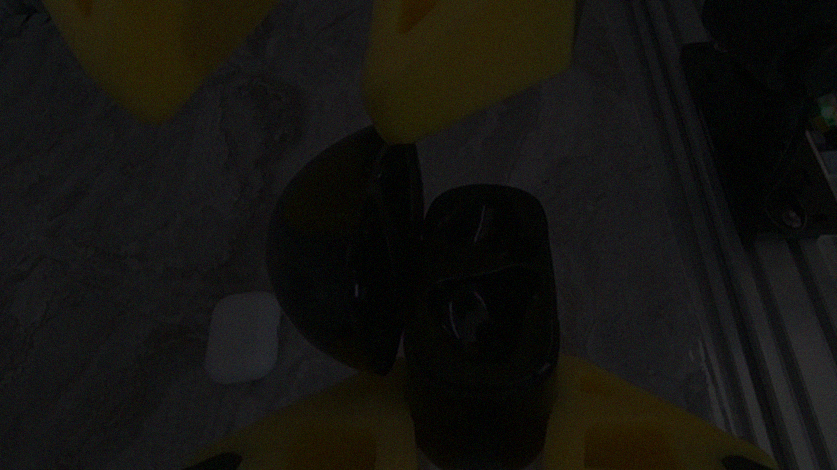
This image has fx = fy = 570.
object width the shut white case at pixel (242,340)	4 centimeters
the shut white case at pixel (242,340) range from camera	36 centimeters
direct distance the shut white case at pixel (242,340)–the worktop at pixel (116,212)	19 centimeters
